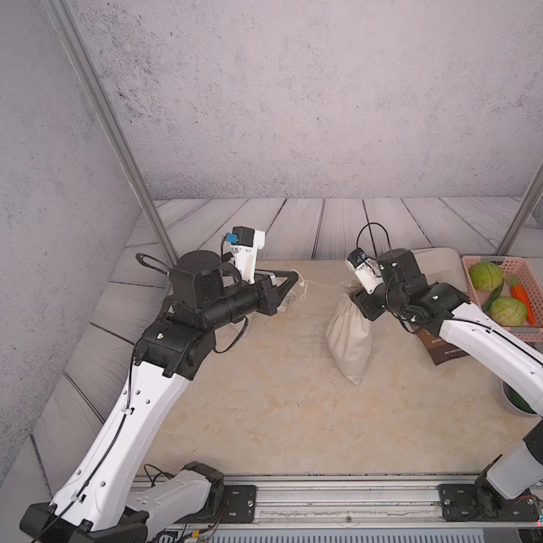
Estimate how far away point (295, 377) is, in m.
0.95
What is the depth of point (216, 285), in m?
0.48
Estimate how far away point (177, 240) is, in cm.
120.2
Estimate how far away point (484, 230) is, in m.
1.18
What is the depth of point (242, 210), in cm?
111.4
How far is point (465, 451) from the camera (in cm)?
81.7
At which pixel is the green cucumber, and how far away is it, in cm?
(496, 292), 111.8 cm
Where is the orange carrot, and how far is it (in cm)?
(518, 292), 110.4 cm
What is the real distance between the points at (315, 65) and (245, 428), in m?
0.90
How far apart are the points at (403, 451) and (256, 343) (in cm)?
49.3
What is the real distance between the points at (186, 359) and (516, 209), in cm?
110.2
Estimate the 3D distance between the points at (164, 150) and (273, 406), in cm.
76.7
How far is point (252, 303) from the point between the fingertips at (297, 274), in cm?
11.6
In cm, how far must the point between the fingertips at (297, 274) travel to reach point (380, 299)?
17.7
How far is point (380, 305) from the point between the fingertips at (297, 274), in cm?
18.3
